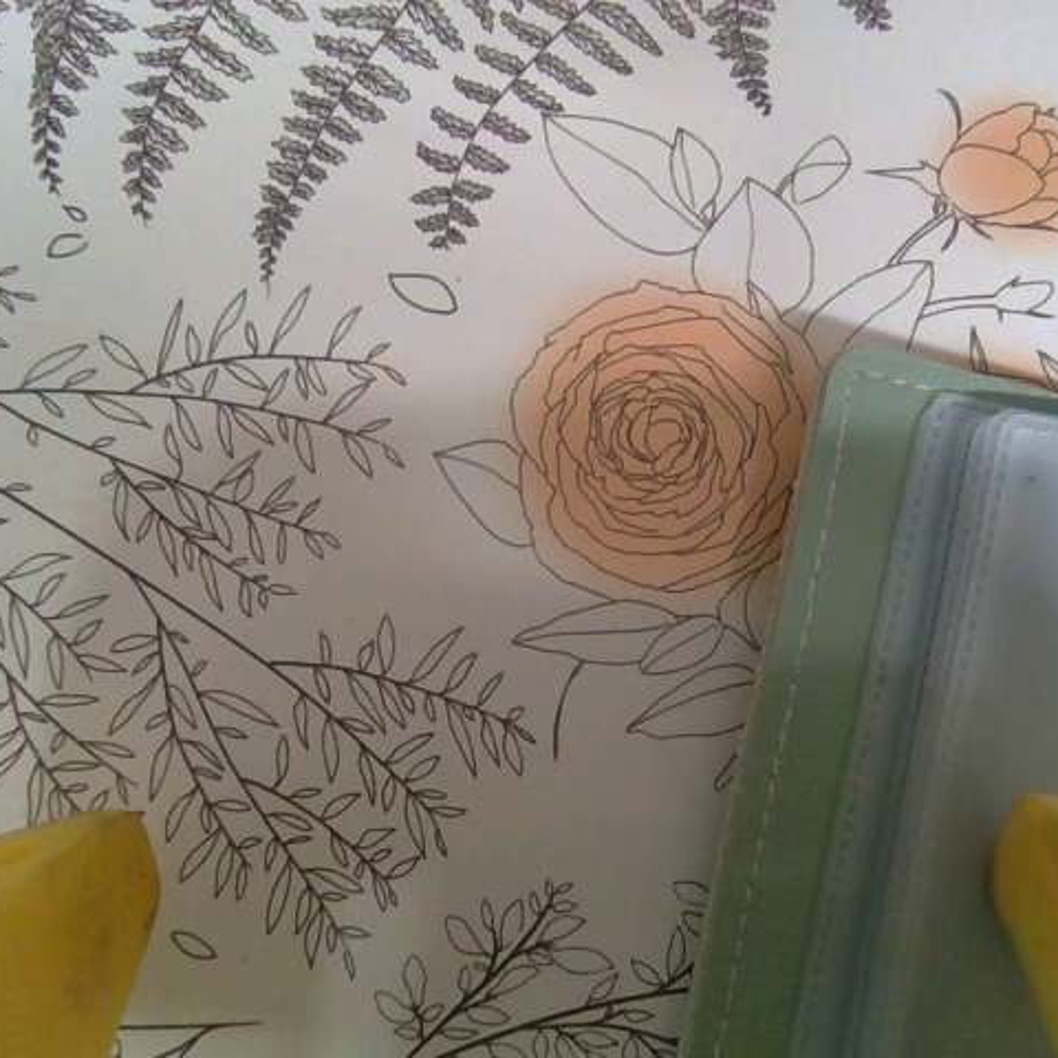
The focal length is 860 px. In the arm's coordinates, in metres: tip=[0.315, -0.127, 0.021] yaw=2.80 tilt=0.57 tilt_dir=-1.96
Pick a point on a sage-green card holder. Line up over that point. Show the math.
Sage-green card holder: at (834, 957)
Going straight down, the gripper lands at: (574, 824)
Error right in the picture ≈ 0.029 m
Error up in the picture ≈ -0.013 m
Picture right, in the arm's axes = (cos(yaw), sin(yaw)) = (cos(2.80), sin(2.80)) = (-0.942, 0.335)
Picture up, in the arm's axes = (-sin(yaw), cos(yaw)) = (-0.335, -0.942)
Move = error right × picture right + error up × picture up = 0.029 × (-0.942, 0.335) + (-0.013) × (-0.335, -0.942) = (-0.023, 0.022) m
Target = tip + move = (0.315, -0.127) + (-0.023, 0.022) = (0.292, -0.105) m
Distance to move = √((-0.023)² + 0.022²) = 0.032 m
Lined up already (within 0.02 m)? 0.032 ≥ 0.02, so no
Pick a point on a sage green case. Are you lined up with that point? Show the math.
Sage green case: at (757, 981)
Going straight down, the gripper lands at: (574, 824)
Error right in the picture ≈ 0.021 m
Error up in the picture ≈ -0.017 m
Picture right, in the arm's axes = (cos(yaw), sin(yaw)) = (cos(2.80), sin(2.80)) = (-0.942, 0.335)
Picture up, in the arm's axes = (-sin(yaw), cos(yaw)) = (-0.335, -0.942)
Move = error right × picture right + error up × picture up = 0.021 × (-0.942, 0.335) + (-0.017) × (-0.335, -0.942) = (-0.014, 0.023) m
Target = tip + move = (0.315, -0.127) + (-0.014, 0.023) = (0.301, -0.104) m
Distance to move = √((-0.014)² + 0.023²) = 0.027 m
Lined up (within 0.02 m)? 0.027 ≥ 0.02, so no
